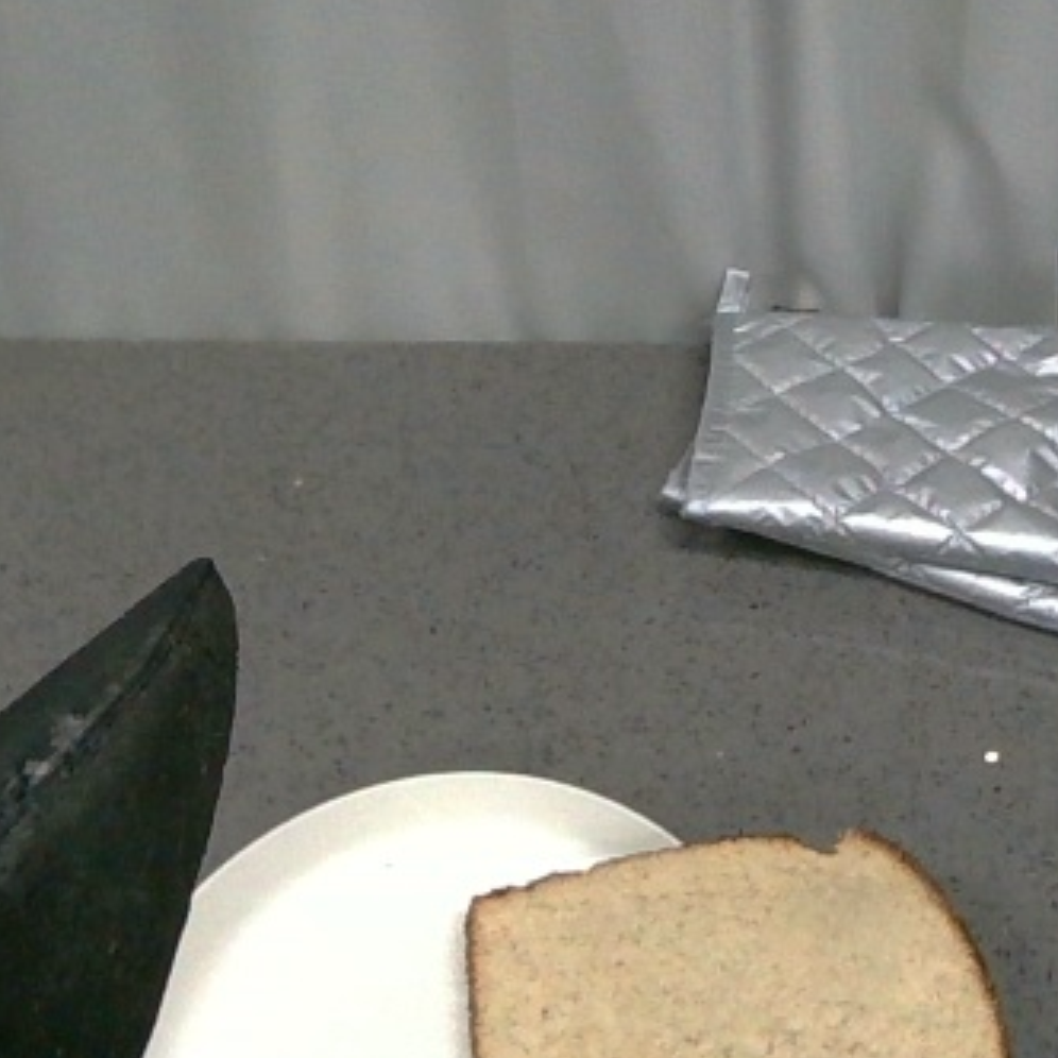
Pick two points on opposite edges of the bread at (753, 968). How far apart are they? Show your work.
Actual size ≈ 13.6 cm
Edges: (470, 968), (983, 968)
Apparent size = 983 - 470 = 513 px
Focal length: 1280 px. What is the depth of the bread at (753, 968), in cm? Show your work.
Distance from the camera = focal length · actual size / apparent size = 1280 · 13.6 / 513 = 33.9 cm
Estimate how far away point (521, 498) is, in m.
0.535
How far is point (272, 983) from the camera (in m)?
0.356
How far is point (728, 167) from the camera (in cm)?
59.0
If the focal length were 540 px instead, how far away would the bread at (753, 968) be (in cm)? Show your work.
Distance from the camera = focal length · actual size / apparent size = 540 · 13.6 / 513 = 14.3 cm
